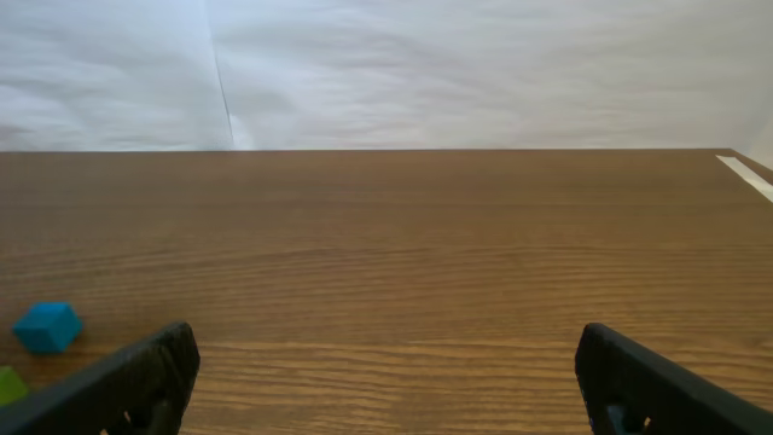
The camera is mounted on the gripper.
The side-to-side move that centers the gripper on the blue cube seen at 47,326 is 0.256 metres to the left.
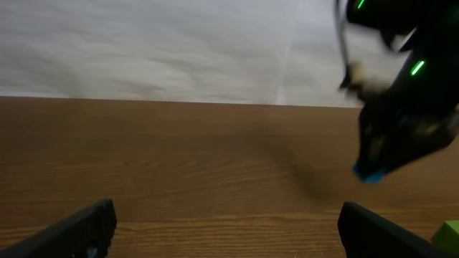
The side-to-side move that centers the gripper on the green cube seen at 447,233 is 0.269 metres to the right.
